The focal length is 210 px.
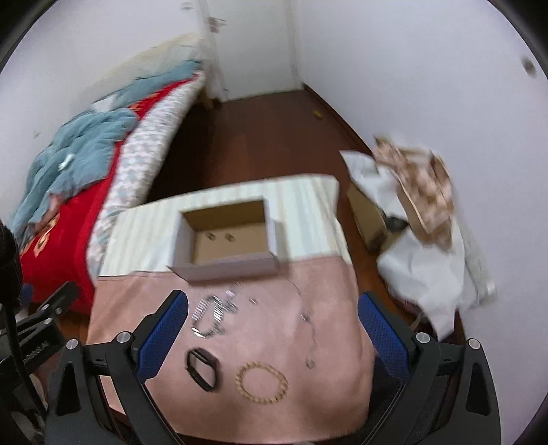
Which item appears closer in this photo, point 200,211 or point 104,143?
point 200,211

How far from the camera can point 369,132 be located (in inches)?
42.49

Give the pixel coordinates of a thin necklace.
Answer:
(306, 318)

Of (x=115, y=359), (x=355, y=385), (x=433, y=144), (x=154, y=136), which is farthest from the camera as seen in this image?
(x=154, y=136)

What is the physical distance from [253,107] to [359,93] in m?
1.161

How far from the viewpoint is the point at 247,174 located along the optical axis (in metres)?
1.224

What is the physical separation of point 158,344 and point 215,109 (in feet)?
7.827

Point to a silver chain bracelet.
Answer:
[209, 316]

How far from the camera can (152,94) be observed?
4.169 feet

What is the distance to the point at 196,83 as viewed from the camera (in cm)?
130.2

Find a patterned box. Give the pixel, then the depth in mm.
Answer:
(421, 191), 619 mm

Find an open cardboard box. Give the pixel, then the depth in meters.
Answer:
(233, 269), 0.340 meters

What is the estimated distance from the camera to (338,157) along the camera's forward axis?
1244 mm

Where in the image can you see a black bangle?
(202, 369)

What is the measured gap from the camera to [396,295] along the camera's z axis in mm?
639

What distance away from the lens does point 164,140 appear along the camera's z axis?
786 mm

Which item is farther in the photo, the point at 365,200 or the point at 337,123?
the point at 337,123

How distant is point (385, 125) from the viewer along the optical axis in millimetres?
878

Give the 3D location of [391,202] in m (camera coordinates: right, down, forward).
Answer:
(0.471, -0.116, 0.733)

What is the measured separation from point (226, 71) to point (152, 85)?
81.7 centimetres

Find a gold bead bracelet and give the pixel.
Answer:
[261,382]

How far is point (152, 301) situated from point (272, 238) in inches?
10.87

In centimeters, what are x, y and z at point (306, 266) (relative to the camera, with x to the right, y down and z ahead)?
(6.1, 6.2, 37.4)
